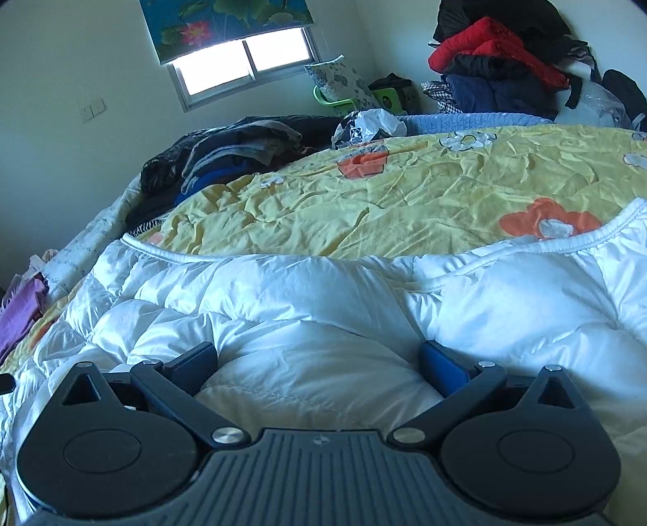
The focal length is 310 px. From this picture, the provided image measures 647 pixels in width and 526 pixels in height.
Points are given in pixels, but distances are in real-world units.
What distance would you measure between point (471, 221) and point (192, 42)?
222.6 cm

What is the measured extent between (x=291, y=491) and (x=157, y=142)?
83.58 inches

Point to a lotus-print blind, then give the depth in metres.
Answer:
[224, 21], 1.609 metres

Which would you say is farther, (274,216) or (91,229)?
(91,229)

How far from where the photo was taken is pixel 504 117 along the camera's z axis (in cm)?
48.9

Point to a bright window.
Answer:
(245,58)

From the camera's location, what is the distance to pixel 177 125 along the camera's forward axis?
1.720 meters

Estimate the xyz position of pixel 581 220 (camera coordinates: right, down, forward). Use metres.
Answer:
(0.217, -0.038, 0.190)

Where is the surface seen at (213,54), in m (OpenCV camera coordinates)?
(-0.762, -1.469, 1.696)

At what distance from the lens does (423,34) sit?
5.769ft

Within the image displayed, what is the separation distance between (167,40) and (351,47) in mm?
1508

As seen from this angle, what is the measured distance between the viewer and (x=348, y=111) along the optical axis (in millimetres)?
1857

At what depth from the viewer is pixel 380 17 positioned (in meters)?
1.941

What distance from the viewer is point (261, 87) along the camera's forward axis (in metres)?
1.921

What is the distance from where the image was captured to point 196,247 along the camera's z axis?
0.385 metres

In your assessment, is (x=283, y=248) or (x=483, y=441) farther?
(x=283, y=248)

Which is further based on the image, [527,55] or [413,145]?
[527,55]

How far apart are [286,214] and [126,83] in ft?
6.406

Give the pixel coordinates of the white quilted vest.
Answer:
[307,327]

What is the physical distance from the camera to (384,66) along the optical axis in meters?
2.275
